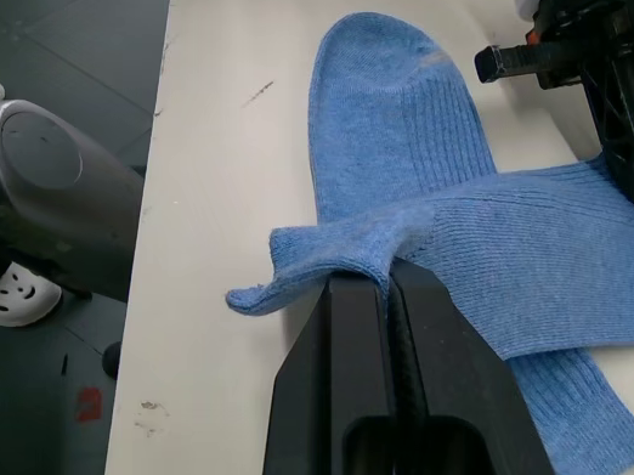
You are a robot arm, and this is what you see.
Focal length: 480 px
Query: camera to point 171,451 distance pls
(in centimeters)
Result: 13.0 centimetres
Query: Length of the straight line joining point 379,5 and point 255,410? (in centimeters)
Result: 20.8 centimetres
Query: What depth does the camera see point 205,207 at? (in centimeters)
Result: 16.9 centimetres
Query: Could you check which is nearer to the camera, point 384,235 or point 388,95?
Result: Point 384,235
